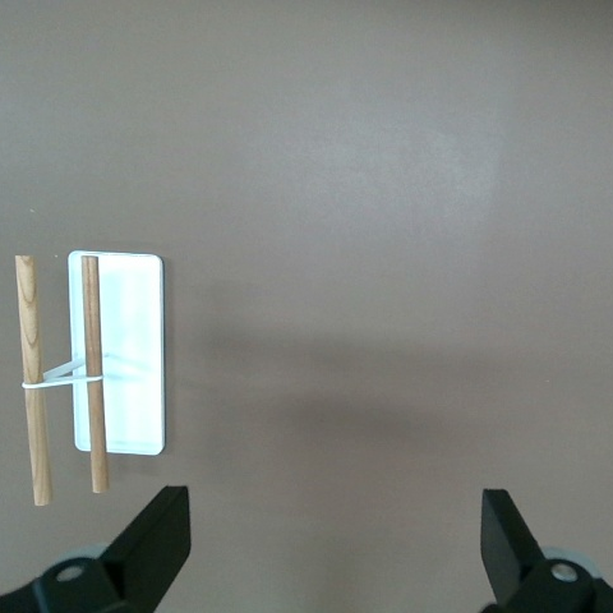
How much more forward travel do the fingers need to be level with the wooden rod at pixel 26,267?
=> 24.6 centimetres from the fingertips.
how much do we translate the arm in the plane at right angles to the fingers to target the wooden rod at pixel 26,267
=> I'd say 27.2 centimetres left and 7.8 centimetres up.
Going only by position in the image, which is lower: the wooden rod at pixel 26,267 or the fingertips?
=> In the image, the fingertips appear lower than the wooden rod at pixel 26,267.
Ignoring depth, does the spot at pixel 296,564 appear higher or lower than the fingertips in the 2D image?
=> In the 2D image, the spot at pixel 296,564 appears lower than the fingertips.
